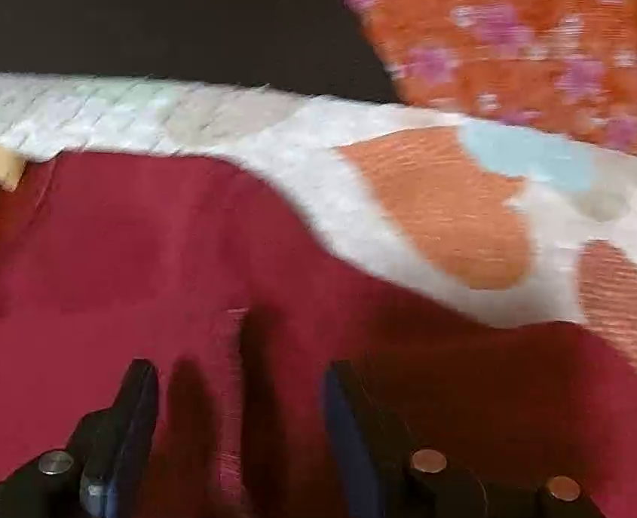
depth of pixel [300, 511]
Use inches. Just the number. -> 5.1
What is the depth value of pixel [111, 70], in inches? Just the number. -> 11.6
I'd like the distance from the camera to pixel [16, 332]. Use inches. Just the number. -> 6.1
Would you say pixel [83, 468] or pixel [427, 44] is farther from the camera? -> pixel [427, 44]
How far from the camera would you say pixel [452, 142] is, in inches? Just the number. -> 9.9
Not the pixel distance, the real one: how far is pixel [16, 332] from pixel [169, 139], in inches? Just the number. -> 5.1
